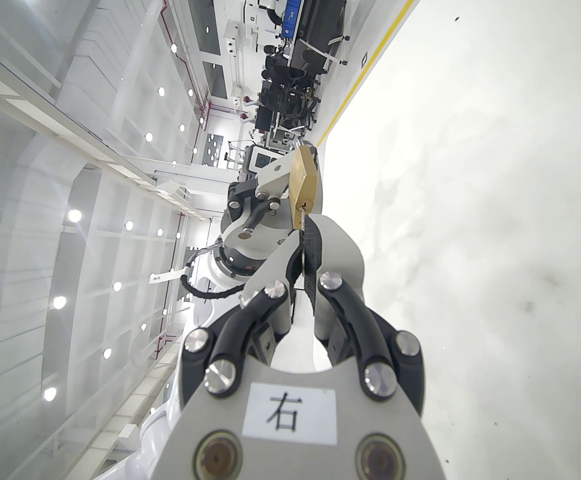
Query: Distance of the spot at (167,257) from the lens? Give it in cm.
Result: The depth is 624.9 cm.
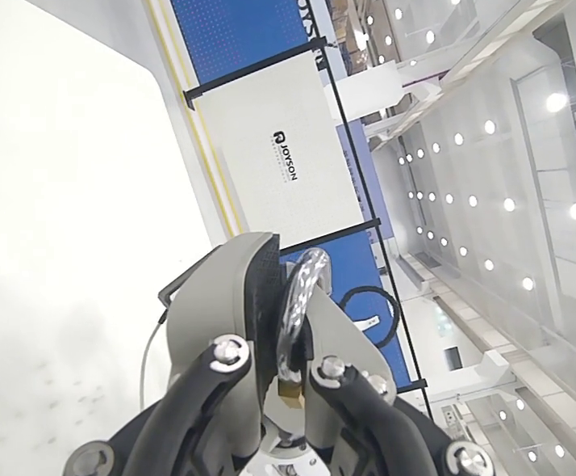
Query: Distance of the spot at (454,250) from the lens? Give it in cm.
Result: The depth is 1180.7 cm.
